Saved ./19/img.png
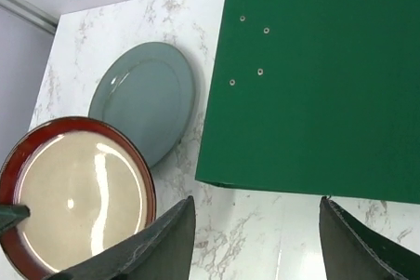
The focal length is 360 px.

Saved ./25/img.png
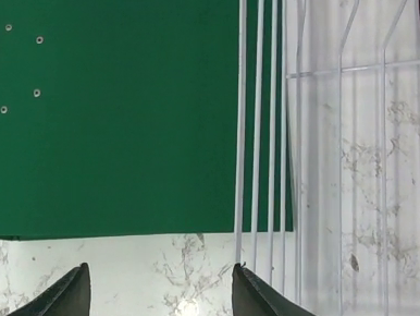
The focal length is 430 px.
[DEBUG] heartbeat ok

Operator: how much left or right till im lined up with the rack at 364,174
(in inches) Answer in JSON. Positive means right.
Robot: {"right_in": 6.3}
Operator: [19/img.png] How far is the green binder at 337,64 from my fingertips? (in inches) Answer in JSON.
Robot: {"estimate_in": 11.6}
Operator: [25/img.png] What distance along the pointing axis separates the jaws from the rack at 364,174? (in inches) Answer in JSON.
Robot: {"estimate_in": 6.3}
